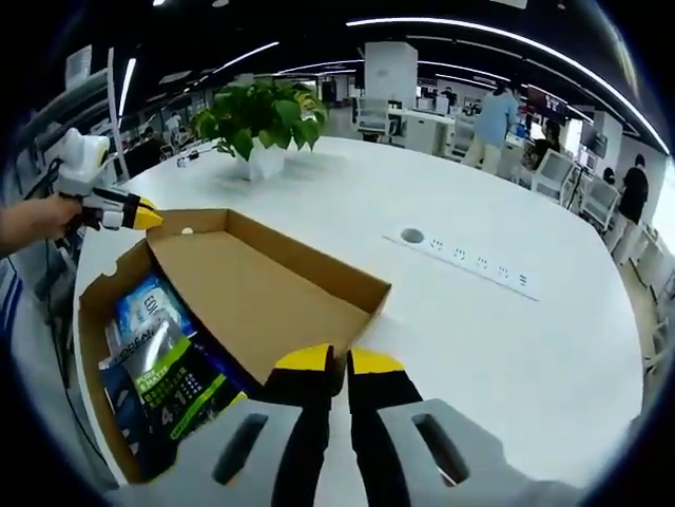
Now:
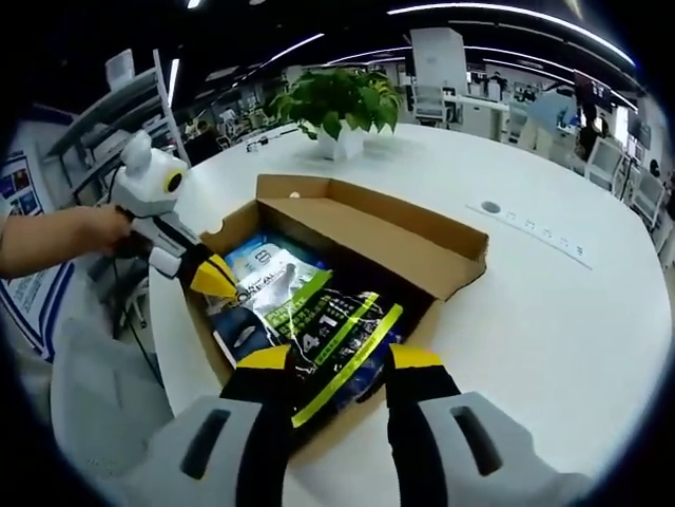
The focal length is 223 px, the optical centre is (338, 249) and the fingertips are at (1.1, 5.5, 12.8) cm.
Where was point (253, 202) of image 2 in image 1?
[143, 241]
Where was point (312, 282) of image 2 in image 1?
[175, 349]
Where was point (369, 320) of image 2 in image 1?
[213, 405]
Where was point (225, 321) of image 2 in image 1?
[110, 378]
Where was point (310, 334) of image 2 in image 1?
[167, 408]
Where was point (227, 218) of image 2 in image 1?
[120, 259]
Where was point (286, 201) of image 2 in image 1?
[173, 240]
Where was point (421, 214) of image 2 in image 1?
[313, 258]
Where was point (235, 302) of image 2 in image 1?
[119, 358]
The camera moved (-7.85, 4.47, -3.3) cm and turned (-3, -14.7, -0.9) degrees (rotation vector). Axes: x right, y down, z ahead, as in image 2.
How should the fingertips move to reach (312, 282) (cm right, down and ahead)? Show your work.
In image 1: (175, 349)
Lens distortion: too large to triangulate
Depth by eye ≈ 21.2 cm
Right of the camera = (x - centre x) * depth / focal length = (312 - 338) * 21.2 / 223 = -2.5 cm
Down from the camera = (y - centre y) * depth / focal length = (282 - 249) * 21.2 / 223 = 3.1 cm
Offset = (right, down, depth) - fingertips = (-2.5, 3.1, 21.2) - (1.1, 5.5, 12.8) = (-3.6, -2.4, 8.4) cm
If I closed now, would that point be between the fingertips? no
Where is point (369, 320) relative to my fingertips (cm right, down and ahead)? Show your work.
In image 1: (213, 405)
Lens distortion: too large to triangulate
Depth by eye ≈ 16.1 cm
Right of the camera ≈ 2.3 cm
Down from the camera ≈ 5.3 cm
Offset = (right, down, depth) - fingertips = (2.3, 5.3, 16.1) - (1.1, 5.5, 12.8) = (1.2, -0.2, 3.3) cm
If I closed now, would that point be between the fingertips? no
